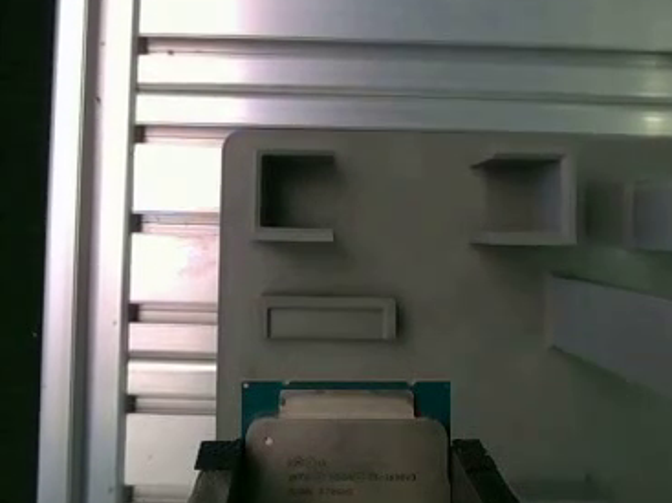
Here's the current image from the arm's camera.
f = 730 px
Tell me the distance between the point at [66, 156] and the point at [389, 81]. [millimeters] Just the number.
147

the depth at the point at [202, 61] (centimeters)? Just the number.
31.9

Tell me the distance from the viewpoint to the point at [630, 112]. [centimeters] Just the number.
32.8

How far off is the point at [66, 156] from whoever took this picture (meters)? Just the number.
0.314

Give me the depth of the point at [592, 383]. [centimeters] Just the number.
32.6

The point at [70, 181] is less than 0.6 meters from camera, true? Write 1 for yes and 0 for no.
1

